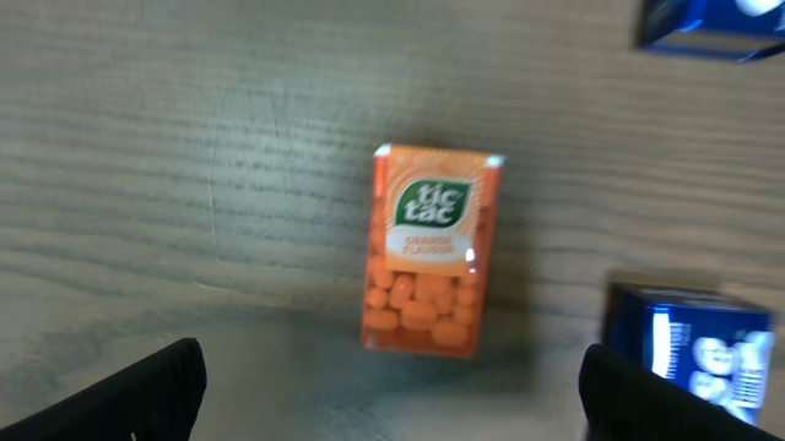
(1) Specify the displacement of the fingertips to the orange box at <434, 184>, resolved along the gripper's left-right, up-down and forward-back axes.
Solution: 1.2 centimetres right, 3.5 centimetres up, 3.5 centimetres forward
(2) How far does the TCP still need to travel forward to reach the level of the blue pack at <696, 335>?
Solution: 2.3 centimetres
(3) Give the horizontal offset in the image from the fingertips to the blue pack at <696, 335>.
Solution: 8.9 centimetres right
